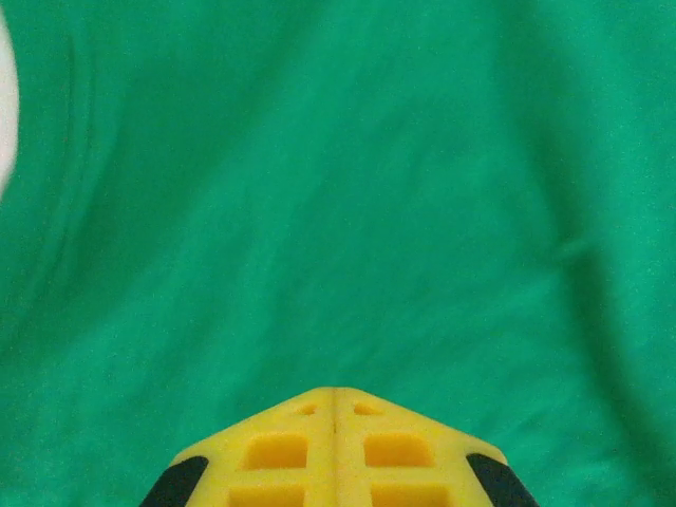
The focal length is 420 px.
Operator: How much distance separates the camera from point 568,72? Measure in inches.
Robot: 7.2 inches
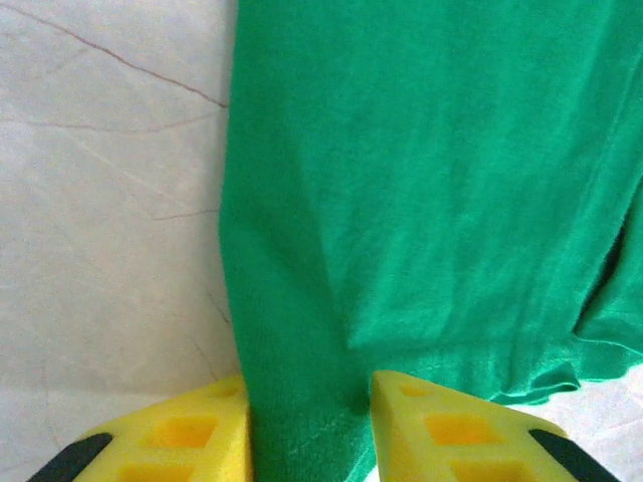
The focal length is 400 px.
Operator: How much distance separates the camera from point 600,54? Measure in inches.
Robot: 4.0 inches
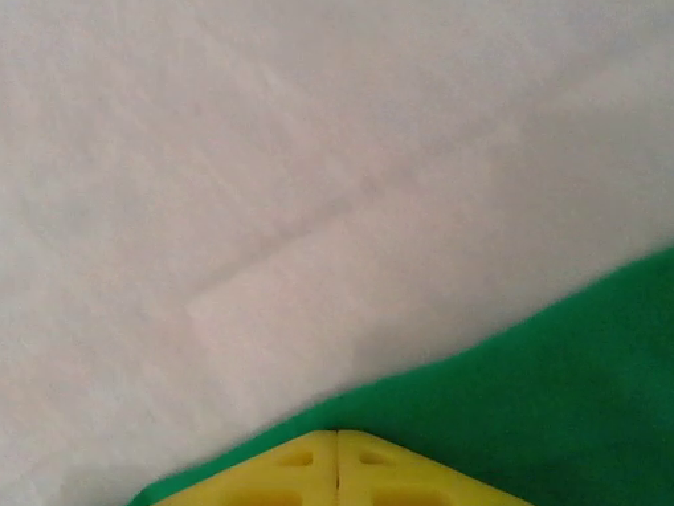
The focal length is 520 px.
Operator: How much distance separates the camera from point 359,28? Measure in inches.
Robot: 3.3 inches
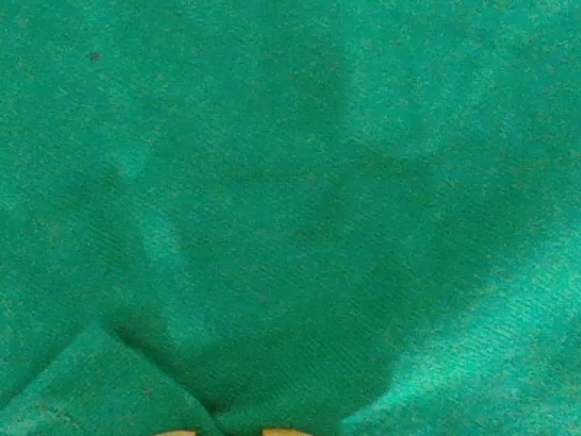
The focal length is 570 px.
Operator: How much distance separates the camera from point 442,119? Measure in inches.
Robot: 3.4 inches
